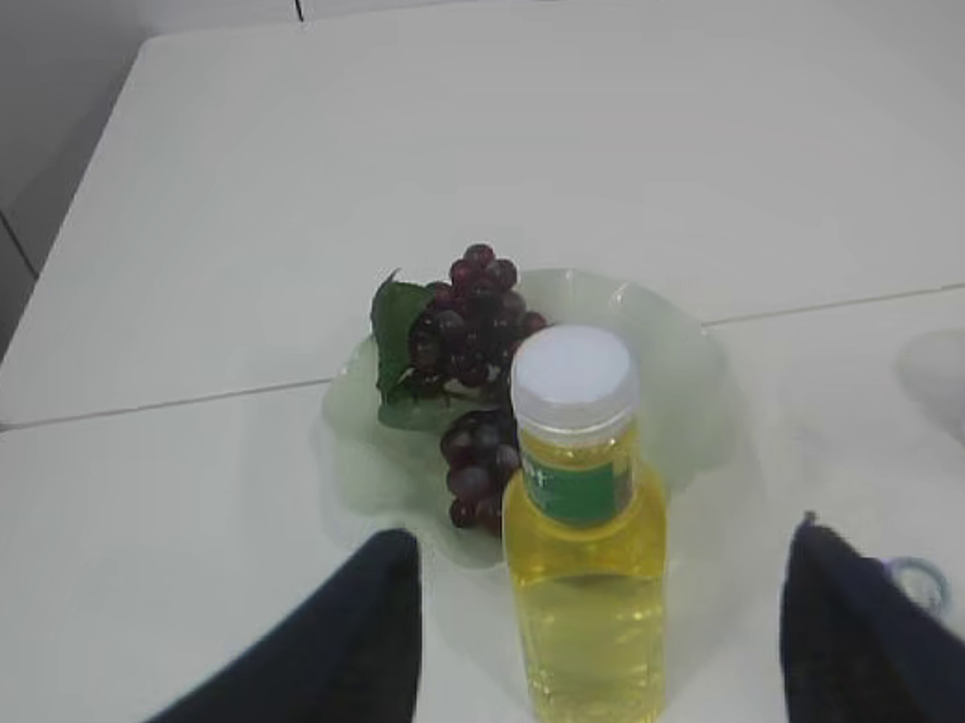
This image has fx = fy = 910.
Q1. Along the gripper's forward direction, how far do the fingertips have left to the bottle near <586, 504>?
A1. 16.6cm

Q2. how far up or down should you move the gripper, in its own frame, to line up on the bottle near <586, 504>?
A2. Down: 8.5cm

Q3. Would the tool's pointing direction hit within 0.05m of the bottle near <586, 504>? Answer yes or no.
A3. No

